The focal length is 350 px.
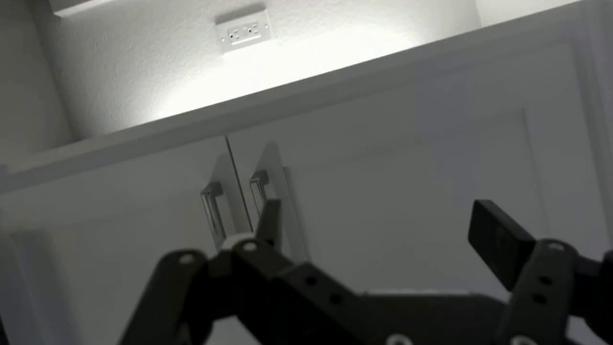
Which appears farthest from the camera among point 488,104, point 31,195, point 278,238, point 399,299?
point 31,195

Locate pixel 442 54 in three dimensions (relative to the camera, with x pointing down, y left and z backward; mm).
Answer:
(-134, -150, -398)

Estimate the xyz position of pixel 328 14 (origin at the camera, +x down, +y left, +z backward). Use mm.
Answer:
(-321, -40, -710)

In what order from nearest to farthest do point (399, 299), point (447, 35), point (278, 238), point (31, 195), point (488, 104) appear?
1. point (399, 299)
2. point (278, 238)
3. point (488, 104)
4. point (31, 195)
5. point (447, 35)

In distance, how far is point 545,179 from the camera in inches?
15.42

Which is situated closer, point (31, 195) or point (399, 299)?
point (399, 299)

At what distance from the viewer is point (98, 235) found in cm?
46.7

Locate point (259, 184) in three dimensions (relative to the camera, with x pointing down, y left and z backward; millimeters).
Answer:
(13, 57, -402)

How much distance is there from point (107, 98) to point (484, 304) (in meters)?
0.867

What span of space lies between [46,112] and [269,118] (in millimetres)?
569

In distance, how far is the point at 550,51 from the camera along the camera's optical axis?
38.3 cm

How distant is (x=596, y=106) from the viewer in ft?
1.282

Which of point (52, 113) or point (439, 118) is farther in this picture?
point (52, 113)

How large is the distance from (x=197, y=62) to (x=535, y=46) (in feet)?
2.016

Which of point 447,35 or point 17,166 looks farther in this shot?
point 447,35

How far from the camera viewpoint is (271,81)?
2.436 feet

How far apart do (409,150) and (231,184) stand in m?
0.215

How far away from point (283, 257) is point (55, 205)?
49.0cm

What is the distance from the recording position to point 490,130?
0.391 m

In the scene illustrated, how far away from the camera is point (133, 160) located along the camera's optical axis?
44.7 cm

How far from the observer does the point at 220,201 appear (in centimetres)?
43.3

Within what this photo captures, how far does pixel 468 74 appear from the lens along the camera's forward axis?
0.396m

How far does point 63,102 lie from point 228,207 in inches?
23.22
